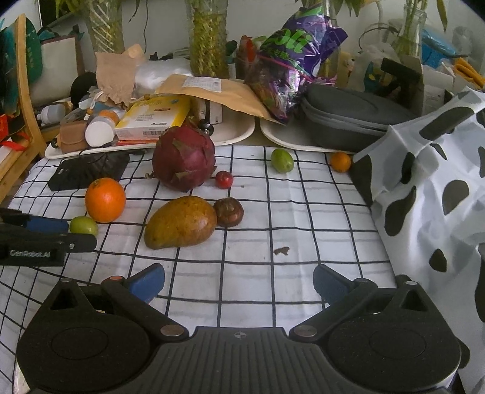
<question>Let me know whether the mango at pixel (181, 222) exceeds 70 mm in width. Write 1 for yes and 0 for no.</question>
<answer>0</answer>
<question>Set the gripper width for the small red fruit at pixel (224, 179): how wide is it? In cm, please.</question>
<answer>2.2</answer>
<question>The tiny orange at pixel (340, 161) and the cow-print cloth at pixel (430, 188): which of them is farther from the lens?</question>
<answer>tiny orange</answer>
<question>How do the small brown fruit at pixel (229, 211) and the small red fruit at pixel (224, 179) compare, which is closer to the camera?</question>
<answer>small brown fruit</answer>
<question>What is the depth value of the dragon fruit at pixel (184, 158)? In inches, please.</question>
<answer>8.9</answer>
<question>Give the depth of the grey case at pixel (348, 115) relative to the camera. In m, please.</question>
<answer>0.257</answer>
